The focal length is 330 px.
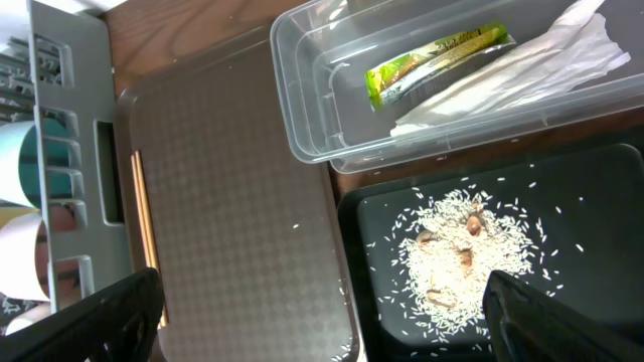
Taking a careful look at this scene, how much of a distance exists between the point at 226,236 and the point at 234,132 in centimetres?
12.9

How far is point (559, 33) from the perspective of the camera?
271mm

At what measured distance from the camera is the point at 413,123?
0.307m

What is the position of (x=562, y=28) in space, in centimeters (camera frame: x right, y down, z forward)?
(20.5, -12.7, 27.1)

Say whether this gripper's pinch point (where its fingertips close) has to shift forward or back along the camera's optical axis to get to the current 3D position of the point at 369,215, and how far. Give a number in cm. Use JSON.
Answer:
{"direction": "forward", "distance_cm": 24.8}

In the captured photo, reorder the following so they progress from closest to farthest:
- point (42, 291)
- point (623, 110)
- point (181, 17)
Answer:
point (623, 110)
point (42, 291)
point (181, 17)

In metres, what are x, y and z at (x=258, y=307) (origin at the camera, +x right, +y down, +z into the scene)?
(-0.072, 0.151, 0.385)

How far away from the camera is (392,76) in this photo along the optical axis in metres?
0.316

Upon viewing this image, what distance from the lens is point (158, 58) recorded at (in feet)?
1.493

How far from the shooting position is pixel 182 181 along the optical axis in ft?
1.406

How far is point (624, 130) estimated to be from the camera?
0.269m

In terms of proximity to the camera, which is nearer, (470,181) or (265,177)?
(470,181)

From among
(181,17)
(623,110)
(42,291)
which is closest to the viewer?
(623,110)

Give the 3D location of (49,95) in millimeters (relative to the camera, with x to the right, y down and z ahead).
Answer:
(-334, -105, 401)

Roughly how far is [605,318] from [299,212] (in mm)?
290

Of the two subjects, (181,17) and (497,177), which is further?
(181,17)

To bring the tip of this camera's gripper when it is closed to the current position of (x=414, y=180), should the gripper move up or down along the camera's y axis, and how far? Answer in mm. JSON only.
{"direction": "up", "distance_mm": 34}

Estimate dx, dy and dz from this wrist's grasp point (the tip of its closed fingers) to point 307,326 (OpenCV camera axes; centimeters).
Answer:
(-1.3, 12.8, 26.6)

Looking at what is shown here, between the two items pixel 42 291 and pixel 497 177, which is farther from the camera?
pixel 42 291

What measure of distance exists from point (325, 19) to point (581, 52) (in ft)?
0.707

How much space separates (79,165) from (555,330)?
505 mm

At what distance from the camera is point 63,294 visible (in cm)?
37.7

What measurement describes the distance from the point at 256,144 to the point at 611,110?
343 mm

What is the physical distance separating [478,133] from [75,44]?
0.520 metres

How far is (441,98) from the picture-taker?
29.7cm

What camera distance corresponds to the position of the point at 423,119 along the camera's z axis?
11.86 inches

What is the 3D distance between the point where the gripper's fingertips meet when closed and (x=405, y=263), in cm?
25.4
